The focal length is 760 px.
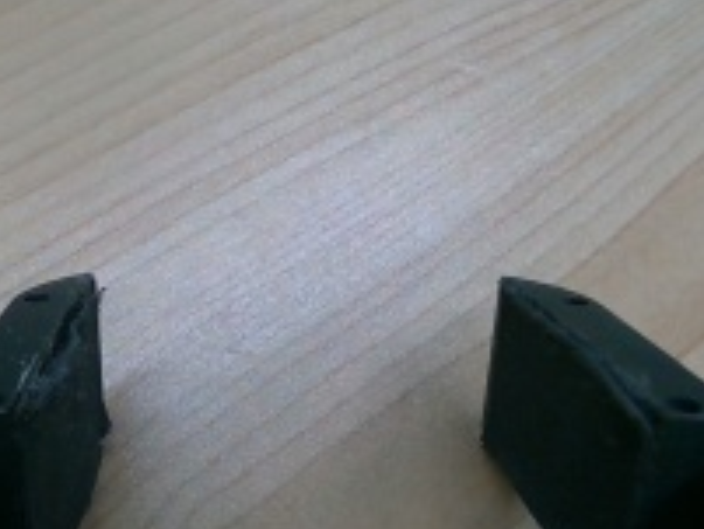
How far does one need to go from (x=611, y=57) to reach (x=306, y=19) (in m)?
0.060

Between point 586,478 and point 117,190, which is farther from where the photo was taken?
point 117,190

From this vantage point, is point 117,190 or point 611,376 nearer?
point 611,376

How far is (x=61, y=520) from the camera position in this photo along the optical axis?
7.2 cm

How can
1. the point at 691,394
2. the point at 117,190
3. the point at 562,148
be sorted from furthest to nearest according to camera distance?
the point at 562,148 → the point at 117,190 → the point at 691,394

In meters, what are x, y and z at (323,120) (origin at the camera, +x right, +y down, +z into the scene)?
(-0.006, -0.026, 0.141)

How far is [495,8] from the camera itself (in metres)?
0.165

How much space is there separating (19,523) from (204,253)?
0.063 m

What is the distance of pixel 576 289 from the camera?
5.12 inches

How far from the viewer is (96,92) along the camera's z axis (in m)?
0.136

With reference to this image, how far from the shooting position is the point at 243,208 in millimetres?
128

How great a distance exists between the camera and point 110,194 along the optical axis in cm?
12.5

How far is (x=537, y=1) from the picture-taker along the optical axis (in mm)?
168

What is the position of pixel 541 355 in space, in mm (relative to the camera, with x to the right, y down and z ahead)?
(19, 10, 85)

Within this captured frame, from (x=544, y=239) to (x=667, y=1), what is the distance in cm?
7.2

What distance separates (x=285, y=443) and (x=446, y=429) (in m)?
0.023

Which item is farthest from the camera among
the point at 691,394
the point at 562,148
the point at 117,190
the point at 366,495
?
the point at 562,148

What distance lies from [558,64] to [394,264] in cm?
6.0

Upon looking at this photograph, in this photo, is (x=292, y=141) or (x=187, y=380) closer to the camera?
(x=187, y=380)

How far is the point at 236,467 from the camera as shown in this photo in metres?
0.104

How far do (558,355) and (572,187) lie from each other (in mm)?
66

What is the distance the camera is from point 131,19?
5.83 inches

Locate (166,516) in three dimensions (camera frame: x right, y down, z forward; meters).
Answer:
(-0.025, 0.034, 0.098)
